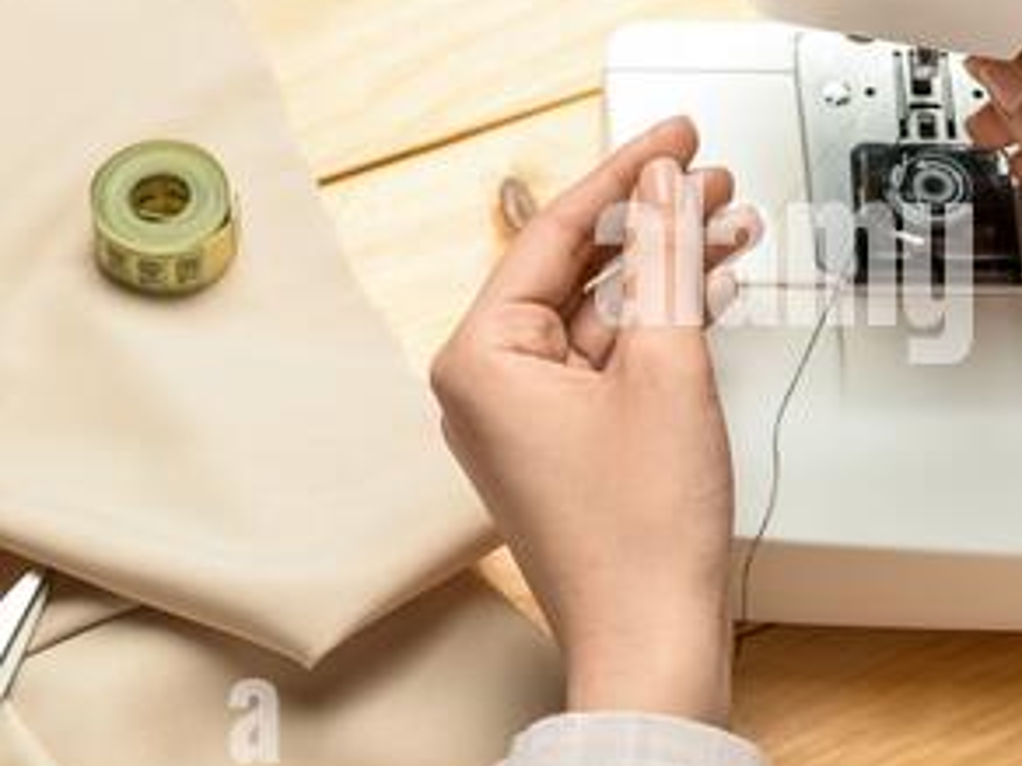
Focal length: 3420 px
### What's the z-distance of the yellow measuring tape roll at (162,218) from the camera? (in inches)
42.5 inches

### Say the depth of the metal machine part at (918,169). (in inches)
41.8 inches

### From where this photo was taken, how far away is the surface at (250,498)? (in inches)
41.0 inches

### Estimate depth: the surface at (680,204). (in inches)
39.5 inches

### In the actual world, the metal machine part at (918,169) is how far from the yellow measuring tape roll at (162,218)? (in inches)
9.4 inches

